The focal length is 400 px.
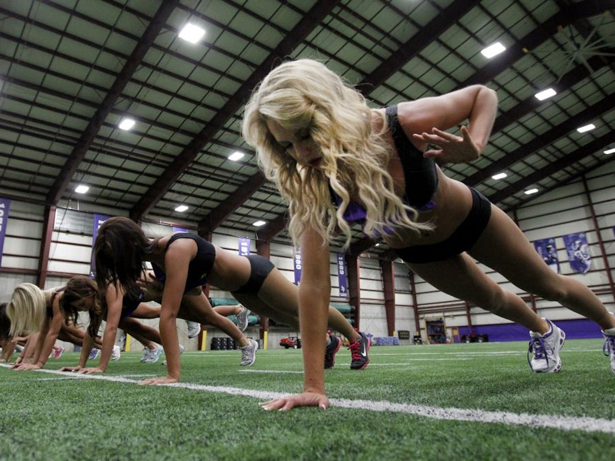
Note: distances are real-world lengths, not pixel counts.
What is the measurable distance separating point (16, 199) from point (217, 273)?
1807 cm

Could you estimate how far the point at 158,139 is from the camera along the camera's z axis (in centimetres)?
1583

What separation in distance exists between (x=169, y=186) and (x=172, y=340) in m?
16.1

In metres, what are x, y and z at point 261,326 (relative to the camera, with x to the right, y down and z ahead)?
(-2.57, 5.29, 22.23)

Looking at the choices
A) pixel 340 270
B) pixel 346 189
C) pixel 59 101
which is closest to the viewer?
pixel 346 189

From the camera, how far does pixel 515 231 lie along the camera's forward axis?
1.78 meters

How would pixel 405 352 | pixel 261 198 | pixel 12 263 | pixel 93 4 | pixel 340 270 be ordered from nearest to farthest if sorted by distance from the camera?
pixel 405 352 → pixel 93 4 → pixel 12 263 → pixel 261 198 → pixel 340 270

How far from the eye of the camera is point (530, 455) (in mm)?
744

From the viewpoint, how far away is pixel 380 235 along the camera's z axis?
1.62 metres

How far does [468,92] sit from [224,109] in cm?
1427

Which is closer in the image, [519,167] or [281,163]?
[281,163]

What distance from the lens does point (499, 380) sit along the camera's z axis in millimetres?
2188

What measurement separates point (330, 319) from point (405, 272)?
2940cm

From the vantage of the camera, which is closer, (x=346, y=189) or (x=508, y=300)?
(x=346, y=189)

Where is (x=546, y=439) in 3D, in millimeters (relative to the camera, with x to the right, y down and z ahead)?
(494, 433, 857)

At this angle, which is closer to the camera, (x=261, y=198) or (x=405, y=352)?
(x=405, y=352)

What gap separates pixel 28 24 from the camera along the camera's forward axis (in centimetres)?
1071

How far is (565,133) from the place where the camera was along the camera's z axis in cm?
1954

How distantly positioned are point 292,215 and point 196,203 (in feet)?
64.3

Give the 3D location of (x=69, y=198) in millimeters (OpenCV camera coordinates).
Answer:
(-10771, -1464, 17857)

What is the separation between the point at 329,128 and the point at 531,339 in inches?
86.5

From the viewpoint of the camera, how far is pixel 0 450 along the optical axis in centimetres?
90

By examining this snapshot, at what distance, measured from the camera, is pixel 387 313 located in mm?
28739
